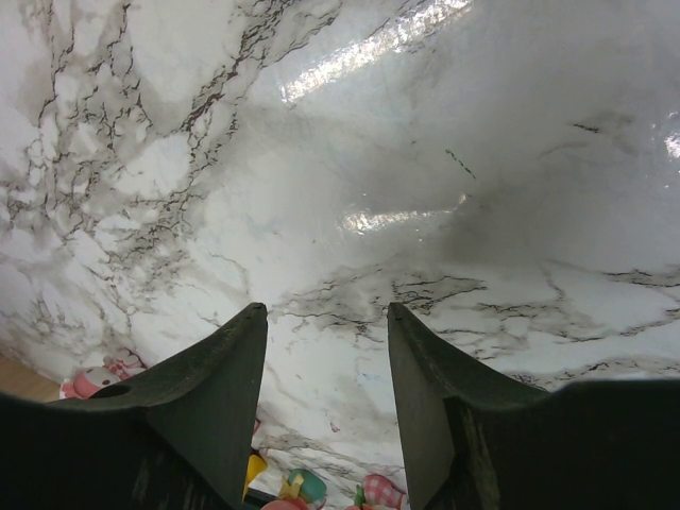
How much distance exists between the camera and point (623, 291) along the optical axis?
0.442 feet

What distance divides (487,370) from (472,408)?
3.5cm

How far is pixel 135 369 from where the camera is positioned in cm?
35.1

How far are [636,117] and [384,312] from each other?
118 millimetres

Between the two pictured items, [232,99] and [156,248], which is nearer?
[232,99]

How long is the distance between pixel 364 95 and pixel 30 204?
0.29 metres

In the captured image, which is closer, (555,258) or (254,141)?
(555,258)

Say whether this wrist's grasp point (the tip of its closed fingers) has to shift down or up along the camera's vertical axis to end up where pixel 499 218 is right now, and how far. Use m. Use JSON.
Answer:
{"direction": "up", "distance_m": 0.033}

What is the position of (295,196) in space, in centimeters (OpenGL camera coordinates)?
(-2.0, 2.6, -17.9)

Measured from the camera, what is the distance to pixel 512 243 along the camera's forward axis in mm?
144

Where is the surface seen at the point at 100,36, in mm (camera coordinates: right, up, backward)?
(-109, 99, -185)

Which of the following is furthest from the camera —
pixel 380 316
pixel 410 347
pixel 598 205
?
pixel 380 316

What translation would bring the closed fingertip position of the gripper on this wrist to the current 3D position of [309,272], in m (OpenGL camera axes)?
(-0.010, 0.012, -0.051)

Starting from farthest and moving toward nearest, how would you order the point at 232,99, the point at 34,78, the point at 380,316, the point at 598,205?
the point at 34,78, the point at 380,316, the point at 232,99, the point at 598,205

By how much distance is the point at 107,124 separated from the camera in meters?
0.21

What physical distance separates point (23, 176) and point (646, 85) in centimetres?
35.0

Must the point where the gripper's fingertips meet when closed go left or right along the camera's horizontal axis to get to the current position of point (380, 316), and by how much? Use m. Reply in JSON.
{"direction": "right", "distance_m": 0.024}

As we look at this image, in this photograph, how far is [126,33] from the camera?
17.7 cm

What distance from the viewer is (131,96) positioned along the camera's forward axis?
19.5 centimetres

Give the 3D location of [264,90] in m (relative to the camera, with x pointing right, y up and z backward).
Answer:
(-0.030, 0.064, -0.160)

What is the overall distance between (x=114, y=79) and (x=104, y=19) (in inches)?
1.00

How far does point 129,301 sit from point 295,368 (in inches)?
5.80

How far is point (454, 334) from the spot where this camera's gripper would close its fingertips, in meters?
0.06

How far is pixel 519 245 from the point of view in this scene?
14.3cm

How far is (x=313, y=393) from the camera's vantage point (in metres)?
0.25

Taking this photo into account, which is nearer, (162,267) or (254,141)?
(254,141)

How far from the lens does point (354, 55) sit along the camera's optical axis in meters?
0.14
